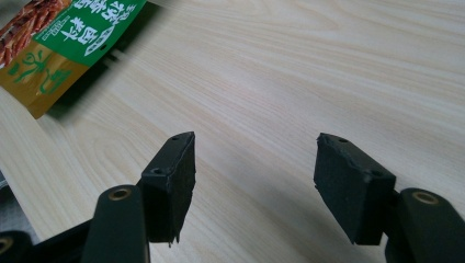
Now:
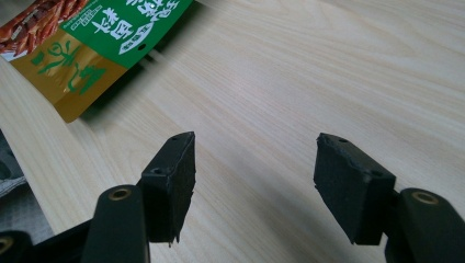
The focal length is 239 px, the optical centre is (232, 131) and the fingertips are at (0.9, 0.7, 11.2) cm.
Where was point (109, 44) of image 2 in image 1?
[76, 49]
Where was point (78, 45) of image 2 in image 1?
[49, 53]
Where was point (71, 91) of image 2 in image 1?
[43, 93]
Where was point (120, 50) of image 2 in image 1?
[85, 53]
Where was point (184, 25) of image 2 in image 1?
[144, 26]
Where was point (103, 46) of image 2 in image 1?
[71, 51]
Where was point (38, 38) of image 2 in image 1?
[14, 51]
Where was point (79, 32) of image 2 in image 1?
[50, 41]
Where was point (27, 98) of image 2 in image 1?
[5, 105]
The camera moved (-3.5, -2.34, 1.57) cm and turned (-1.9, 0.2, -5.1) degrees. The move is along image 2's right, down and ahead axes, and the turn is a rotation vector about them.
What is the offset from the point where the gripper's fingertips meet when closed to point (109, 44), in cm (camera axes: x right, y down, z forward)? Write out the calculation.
Same point in image 1: (76, 49)
Lens distortion: small
Without the rotation = (76, 49) rotated by (1.9, -0.2, 5.1) degrees = (81, 26)
Disparity in x = 81 - 109 = -28 px
Pixels from centre = 81 - 232 = -151 px
Depth = (focal length · move right - pixels from centre · move ahead) / disparity = (239 · (-3.5) - (-151) · 1.57) / (-28) = (-836.5 - (-237.07)) / (-28) = -599.43 / (-28) = 21.4 cm
Right of the camera = (x - centre x) · depth / focal length = (109 - 232) · 21.4 / 239 = -11.0 cm
Down from the camera = (y - centre y) · depth / focal length = (44 - 131) · 21.4 / 239 = -7.8 cm
From the fingertips = (right, down, depth) - fingertips = (-11.0, -7.8, 21.4) - (0.9, 0.7, 11.2) = (-11.9, -8.5, 10.2) cm
Between the fingers? no
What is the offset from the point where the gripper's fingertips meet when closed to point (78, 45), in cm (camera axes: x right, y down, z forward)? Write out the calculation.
Same point in image 1: (49, 53)
Lens distortion: small
Without the rotation = (49, 53) rotated by (1.9, -0.2, 5.1) degrees = (53, 28)
Disparity in x = 53 - 78 = -25 px
Pixels from centre = 53 - 232 = -179 px
Depth = (focal length · move right - pixels from centre · move ahead) / disparity = (239 · (-3.5) - (-179) · 1.57) / (-25) = (-836.5 - (-281.03)) / (-25) = -555.47 / (-25) = 22.2 cm
Right of the camera = (x - centre x) · depth / focal length = (78 - 232) · 22.2 / 239 = -14.3 cm
Down from the camera = (y - centre y) · depth / focal length = (45 - 131) · 22.2 / 239 = -8.0 cm
From the fingertips = (right, down, depth) - fingertips = (-14.3, -8.0, 22.2) - (0.9, 0.7, 11.2) = (-15.2, -8.7, 11.0) cm
Between the fingers? no
